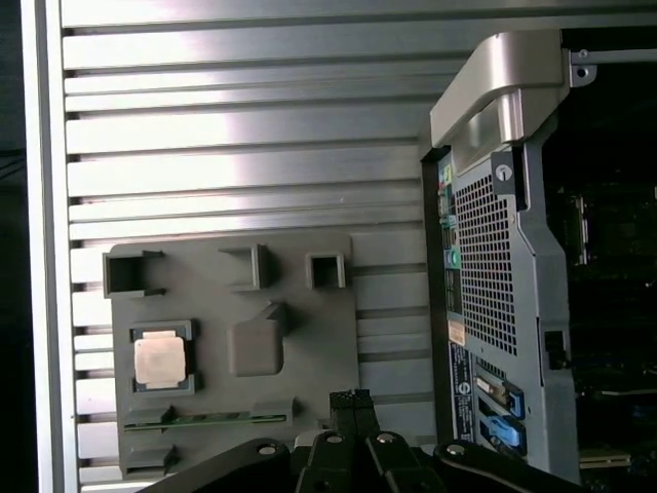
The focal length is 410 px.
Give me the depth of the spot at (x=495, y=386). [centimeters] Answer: 30.5 centimeters
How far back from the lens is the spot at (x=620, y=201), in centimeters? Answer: 36.0 centimeters
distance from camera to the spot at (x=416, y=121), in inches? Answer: 15.0 inches
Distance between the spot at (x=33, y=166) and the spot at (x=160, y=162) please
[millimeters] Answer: 118 millimeters
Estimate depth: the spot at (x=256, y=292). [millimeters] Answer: 369 millimeters
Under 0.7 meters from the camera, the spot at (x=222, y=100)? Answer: yes
